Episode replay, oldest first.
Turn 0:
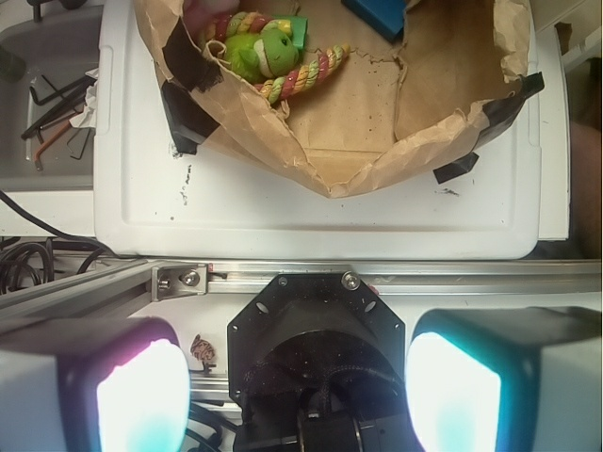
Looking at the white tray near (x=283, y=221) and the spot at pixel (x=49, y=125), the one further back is the spot at pixel (x=49, y=125).
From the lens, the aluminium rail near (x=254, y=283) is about 11.3 inches away.
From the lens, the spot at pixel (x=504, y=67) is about 6.4 inches away.
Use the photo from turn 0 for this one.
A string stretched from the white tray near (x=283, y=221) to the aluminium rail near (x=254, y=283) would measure 2.4 inches.
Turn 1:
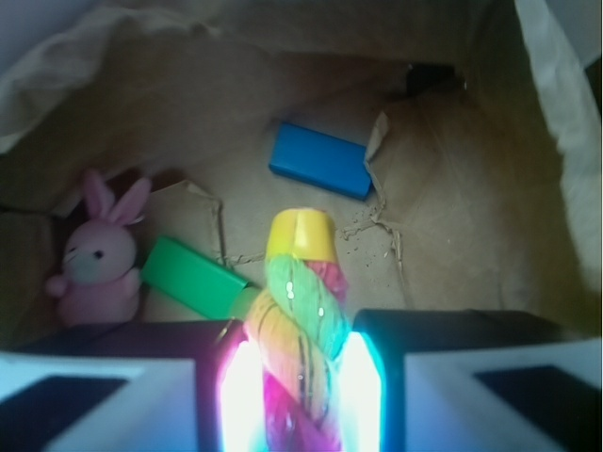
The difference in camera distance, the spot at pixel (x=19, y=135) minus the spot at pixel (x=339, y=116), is -4.2 inches.
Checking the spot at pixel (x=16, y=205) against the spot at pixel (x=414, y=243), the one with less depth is the spot at pixel (x=16, y=205).
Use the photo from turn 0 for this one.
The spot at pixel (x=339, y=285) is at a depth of 10.9 inches.
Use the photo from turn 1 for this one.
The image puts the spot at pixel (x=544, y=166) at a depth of 5.4 inches.
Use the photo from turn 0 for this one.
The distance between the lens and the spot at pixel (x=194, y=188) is 11.1 inches.
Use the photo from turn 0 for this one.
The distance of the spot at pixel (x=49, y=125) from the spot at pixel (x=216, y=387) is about 14.3 inches.
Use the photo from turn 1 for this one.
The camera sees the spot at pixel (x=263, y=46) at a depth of 5.6 inches.
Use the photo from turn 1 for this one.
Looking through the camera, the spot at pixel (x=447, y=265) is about 7.6 inches away.
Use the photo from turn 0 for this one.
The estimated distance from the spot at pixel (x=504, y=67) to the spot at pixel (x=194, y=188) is 9.6 inches.
